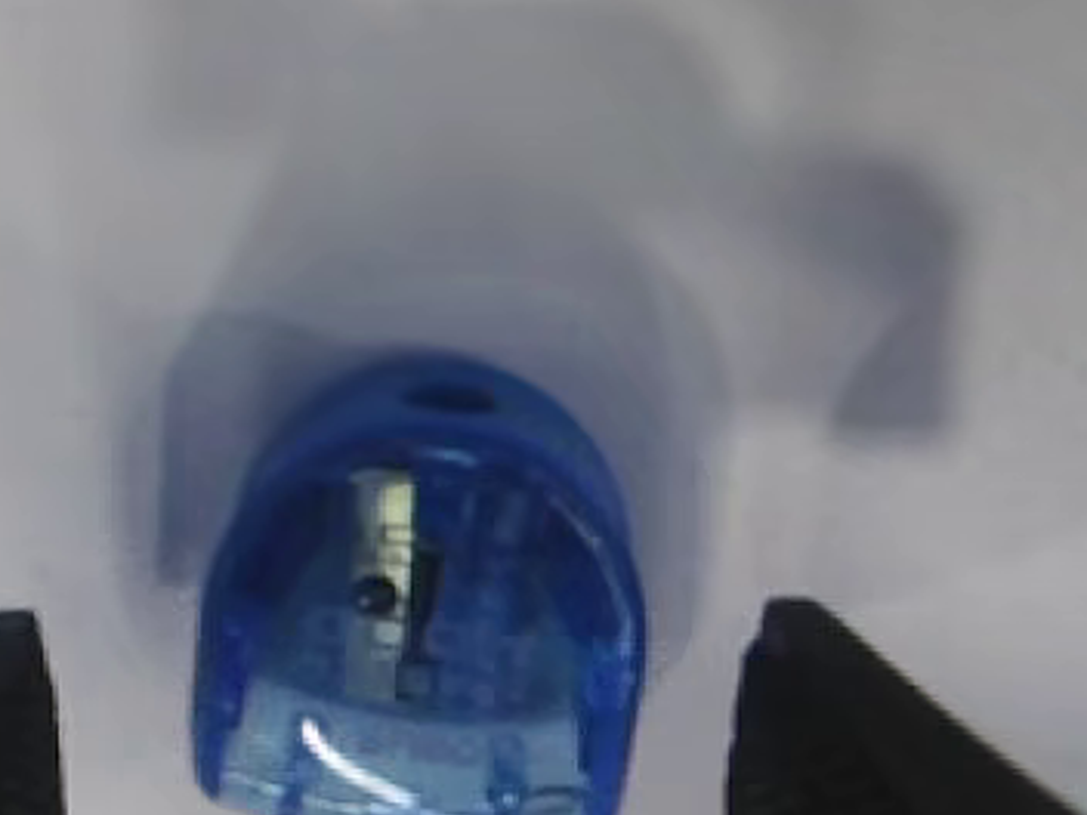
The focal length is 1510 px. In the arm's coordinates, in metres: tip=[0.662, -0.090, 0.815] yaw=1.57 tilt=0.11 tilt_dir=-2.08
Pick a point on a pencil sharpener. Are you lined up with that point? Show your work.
Pencil sharpener: at (421, 603)
Going straight down, the gripper lands at: (387, 639)
Error right in the image ≈ 0.003 m
Error up in the image ≈ 0.003 m
Image right, in the arm's axes = (cos(yaw), sin(yaw)) = (cos(1.57), sin(1.57)) = (0.001, 1.000)
Image up, in the arm's axes = (-sin(yaw), cos(yaw)) = (-1.000, 0.001)
Move = error right * image right + error up * image up = 0.003 * (0.001, 1.000) + 0.003 * (-1.000, 0.001) = (-0.003, 0.003) m
New position = tip + move = (0.662, -0.090) + (-0.003, 0.003) = (0.659, -0.087) m
Distance to move = sqrt((-0.003)^2 + 0.003^2) = 0.004 m
Lined up (within 0.02 m)? 0.004 < 0.02, so yes
